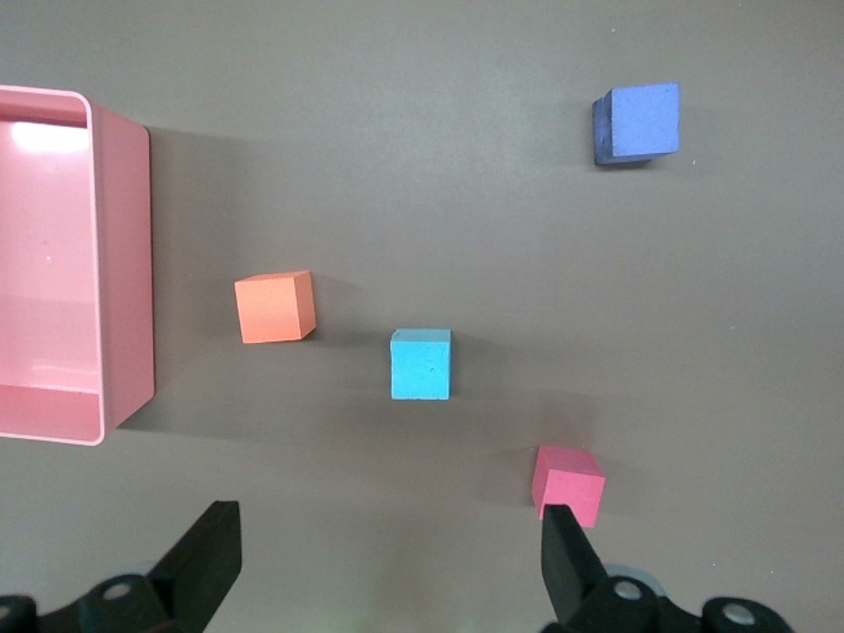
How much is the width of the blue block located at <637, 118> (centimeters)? 7.5 cm
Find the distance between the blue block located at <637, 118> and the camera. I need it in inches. 17.8 in
